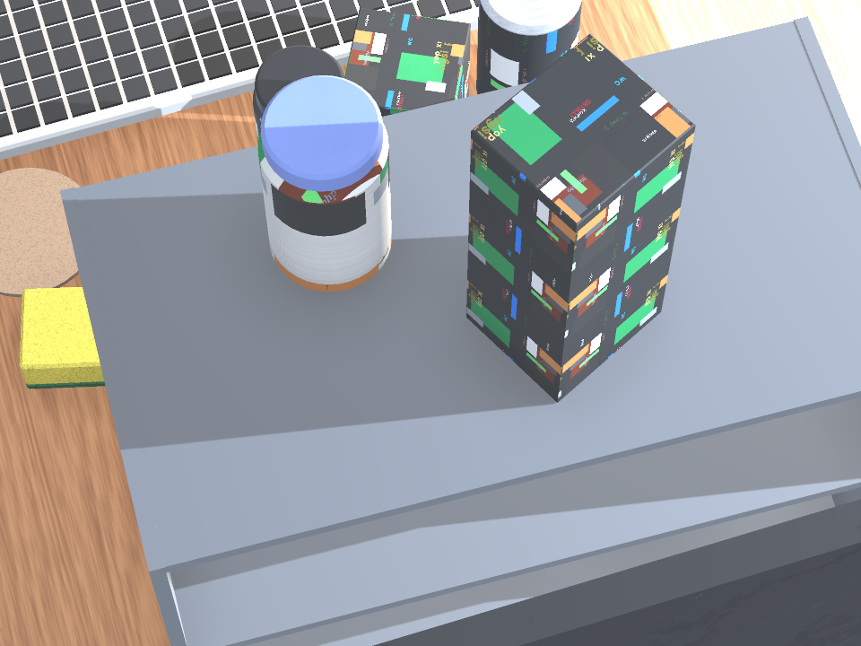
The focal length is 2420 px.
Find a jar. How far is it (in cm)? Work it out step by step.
Pixel: (326, 183)
Edges: (263, 188), (389, 179)
Size in the image = sqrt((389 - 263)^2 + (188 - 179)^2) = 126 px
Actual size: about 6.2 cm
Distance = focal length * actual size / size in the image = 2420 * 6.2 / 126 = 119.1 cm
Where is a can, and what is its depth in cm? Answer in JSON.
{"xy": [522, 39], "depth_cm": 153.5}
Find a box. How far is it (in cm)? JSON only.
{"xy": [574, 214], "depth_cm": 107.3}
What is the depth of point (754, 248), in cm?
128.0
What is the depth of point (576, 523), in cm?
135.4
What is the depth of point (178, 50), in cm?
164.3
